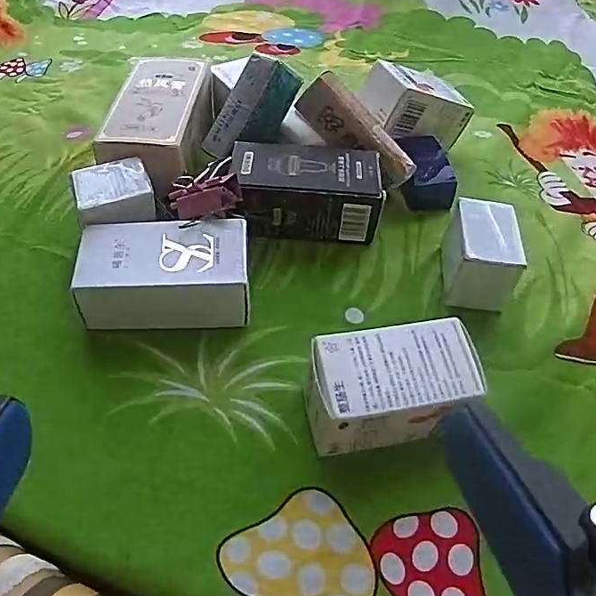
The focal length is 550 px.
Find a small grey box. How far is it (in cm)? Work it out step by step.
Position in the image: (112, 191)
Edges: (74, 200), (152, 188)
Apparent size = √((152 - 74)² + (200 - 188)²) = 79 px
Physical size ≈ 4.1 cm
Distance = focal length · physical size / apparent size = 550 · 4.1 / 79 = 28.5 cm
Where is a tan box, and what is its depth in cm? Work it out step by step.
Position in the image: (352, 124)
Edges: (308, 86), (404, 182)
Apparent size = √((404 - 308)² + (182 - 86)²) = 136 px
Physical size ≈ 8.0 cm
Distance = focal length · physical size / apparent size = 550 · 8.0 / 136 = 32.4 cm
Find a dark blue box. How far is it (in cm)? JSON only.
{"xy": [430, 173], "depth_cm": 31.5}
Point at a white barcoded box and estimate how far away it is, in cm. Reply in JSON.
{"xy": [414, 104], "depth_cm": 32.8}
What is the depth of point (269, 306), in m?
0.282
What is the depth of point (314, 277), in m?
0.293
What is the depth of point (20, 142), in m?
0.383
